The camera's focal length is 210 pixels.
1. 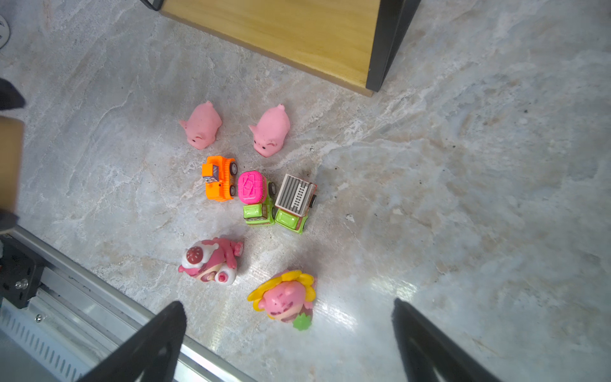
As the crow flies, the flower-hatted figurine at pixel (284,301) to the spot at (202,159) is 17.5 centimetres.
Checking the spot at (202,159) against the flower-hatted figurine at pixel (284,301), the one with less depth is the flower-hatted figurine at pixel (284,301).
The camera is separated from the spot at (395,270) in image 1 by 19.7 centimetres.
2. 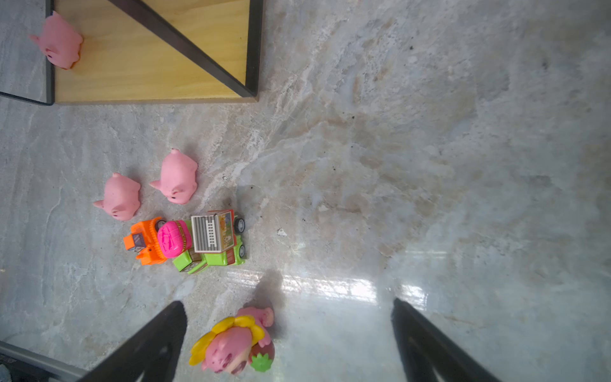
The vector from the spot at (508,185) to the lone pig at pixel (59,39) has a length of 43.0 centimetres.
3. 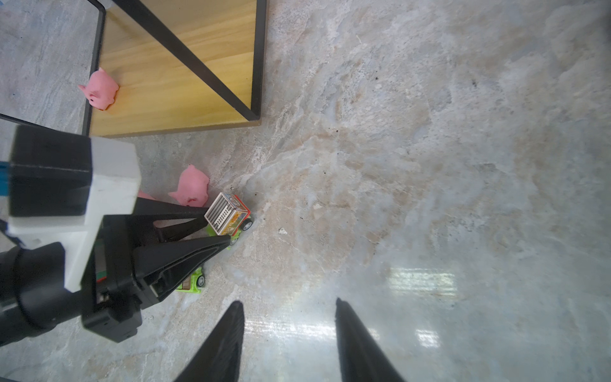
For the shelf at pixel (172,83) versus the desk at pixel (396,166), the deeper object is the shelf.
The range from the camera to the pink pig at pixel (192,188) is 23.1 centimetres.
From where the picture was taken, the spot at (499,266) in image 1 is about 17.8 centimetres away.
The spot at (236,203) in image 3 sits 22.1 centimetres from the camera.
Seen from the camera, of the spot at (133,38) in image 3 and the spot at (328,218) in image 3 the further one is the spot at (133,38) in image 3.
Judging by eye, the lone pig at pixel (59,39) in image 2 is 23.1 centimetres from the camera.
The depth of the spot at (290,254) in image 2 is 19.0 centimetres.
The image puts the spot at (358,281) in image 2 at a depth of 17.3 centimetres.
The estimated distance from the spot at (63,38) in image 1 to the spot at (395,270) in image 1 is 54.2 centimetres.
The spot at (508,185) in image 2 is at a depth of 14.1 centimetres.
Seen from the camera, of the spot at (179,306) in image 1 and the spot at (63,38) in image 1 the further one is the spot at (63,38) in image 1.
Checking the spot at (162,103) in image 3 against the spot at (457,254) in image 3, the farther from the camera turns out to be the spot at (162,103) in image 3.
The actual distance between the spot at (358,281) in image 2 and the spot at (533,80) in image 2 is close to 17.1 centimetres.
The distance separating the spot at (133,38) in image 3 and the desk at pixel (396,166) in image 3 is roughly 39.3 centimetres.
